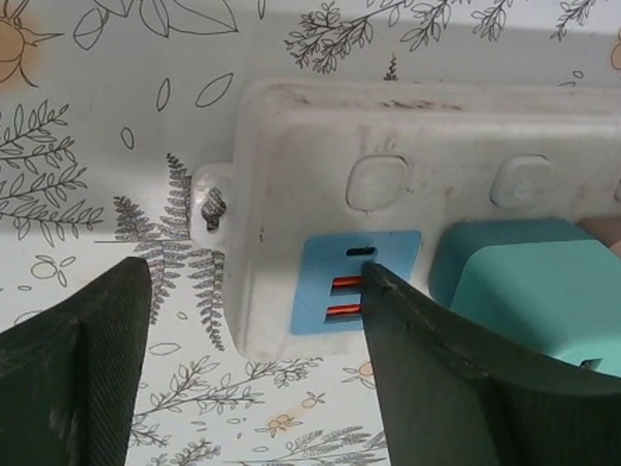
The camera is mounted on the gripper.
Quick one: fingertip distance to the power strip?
4.2 cm

